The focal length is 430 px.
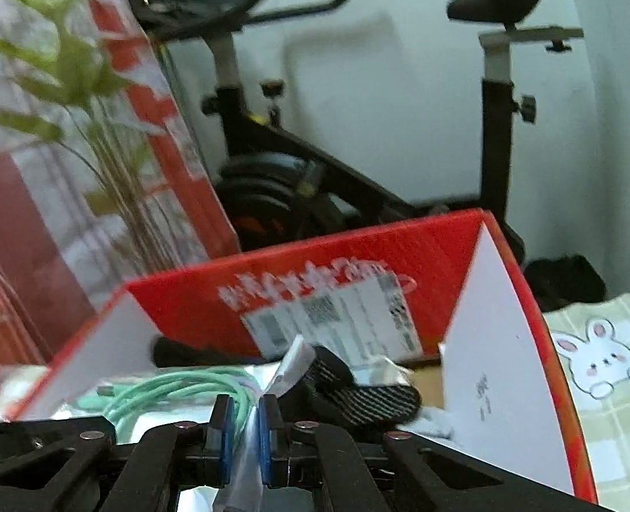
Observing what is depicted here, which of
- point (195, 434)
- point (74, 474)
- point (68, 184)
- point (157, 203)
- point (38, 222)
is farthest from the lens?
point (157, 203)

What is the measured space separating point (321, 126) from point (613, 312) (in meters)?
0.986

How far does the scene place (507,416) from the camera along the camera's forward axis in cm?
17.2

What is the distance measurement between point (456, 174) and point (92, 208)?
879mm

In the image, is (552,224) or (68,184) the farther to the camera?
(552,224)

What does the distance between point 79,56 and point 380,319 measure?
728 millimetres

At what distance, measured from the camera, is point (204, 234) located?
918 millimetres

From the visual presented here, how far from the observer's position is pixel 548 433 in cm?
12.9

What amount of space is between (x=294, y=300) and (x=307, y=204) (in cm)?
66.3

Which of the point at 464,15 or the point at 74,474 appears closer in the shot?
the point at 74,474

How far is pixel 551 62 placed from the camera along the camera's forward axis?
2.784ft

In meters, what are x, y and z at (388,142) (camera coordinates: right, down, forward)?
(0.204, -0.307, 1.130)

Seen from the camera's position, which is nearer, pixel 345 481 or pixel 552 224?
pixel 345 481

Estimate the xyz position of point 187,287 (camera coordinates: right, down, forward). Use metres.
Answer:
(-0.105, 0.025, 0.343)

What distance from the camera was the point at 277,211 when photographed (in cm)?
102.9

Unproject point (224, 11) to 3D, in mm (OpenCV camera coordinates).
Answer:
(-129, -402, 608)

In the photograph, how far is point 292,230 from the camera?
40.49 inches

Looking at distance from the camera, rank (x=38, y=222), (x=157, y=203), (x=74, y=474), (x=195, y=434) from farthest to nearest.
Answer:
(x=157, y=203) → (x=38, y=222) → (x=195, y=434) → (x=74, y=474)

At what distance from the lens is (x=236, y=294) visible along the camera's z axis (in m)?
0.337

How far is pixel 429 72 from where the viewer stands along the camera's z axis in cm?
99.2

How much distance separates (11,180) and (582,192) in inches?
49.33

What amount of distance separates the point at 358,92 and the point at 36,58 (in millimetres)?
786

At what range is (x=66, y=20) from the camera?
629 millimetres
